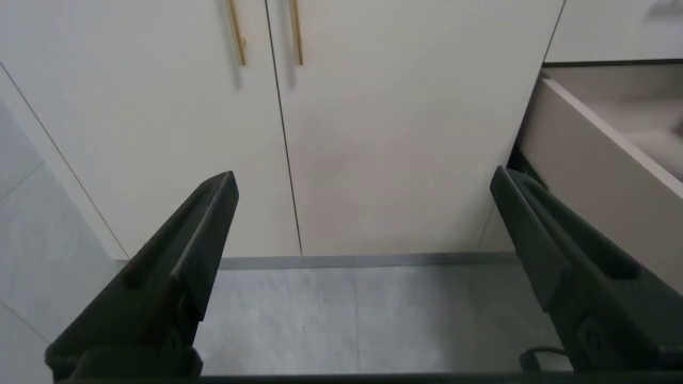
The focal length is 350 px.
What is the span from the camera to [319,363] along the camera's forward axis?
0.720m

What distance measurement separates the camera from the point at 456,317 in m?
0.797

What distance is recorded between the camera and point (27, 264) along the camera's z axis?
1.843 ft

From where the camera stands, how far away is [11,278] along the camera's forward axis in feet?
1.755

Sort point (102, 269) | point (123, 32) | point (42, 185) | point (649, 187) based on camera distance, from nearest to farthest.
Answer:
point (649, 187) < point (123, 32) < point (42, 185) < point (102, 269)

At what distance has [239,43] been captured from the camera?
471 millimetres

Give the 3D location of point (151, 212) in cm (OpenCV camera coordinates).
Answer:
(-38.5, 3.4, 69.1)

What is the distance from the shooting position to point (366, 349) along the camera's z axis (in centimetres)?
74.3

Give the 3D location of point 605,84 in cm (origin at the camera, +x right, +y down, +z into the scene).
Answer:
(43.7, -18.4, 55.9)

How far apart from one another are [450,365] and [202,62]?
0.733 metres

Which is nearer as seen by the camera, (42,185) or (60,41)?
(60,41)

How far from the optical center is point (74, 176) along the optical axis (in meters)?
0.621

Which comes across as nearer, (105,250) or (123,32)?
(123,32)

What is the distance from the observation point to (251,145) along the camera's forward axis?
0.600 metres

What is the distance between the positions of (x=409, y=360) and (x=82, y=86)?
30.43 inches

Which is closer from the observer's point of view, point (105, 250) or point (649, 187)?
point (649, 187)

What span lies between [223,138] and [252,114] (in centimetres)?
7.1

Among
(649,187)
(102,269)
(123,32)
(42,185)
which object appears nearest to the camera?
(649,187)

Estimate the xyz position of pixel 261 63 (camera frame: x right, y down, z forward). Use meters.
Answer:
(-0.117, -0.196, 0.507)

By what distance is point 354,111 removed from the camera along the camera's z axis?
56.6cm

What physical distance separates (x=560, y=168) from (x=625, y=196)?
12.8 centimetres

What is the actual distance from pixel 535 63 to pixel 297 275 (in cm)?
69.3

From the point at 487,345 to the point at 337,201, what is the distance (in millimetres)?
458
